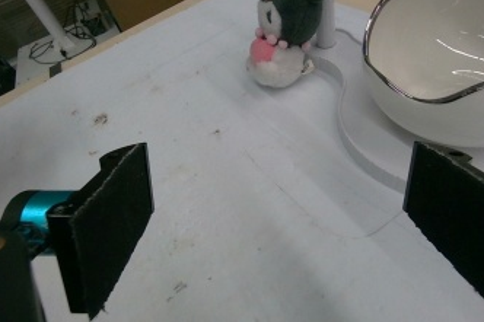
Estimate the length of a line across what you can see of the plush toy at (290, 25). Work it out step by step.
True size ≈ 5.2 cm
Edges: (259, 17), (313, 32)
Size in pixels = √((313 - 259)² + (32 - 17)²) = 56 px
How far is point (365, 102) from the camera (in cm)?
26.4
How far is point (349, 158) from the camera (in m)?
0.249
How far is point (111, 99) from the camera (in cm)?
39.6
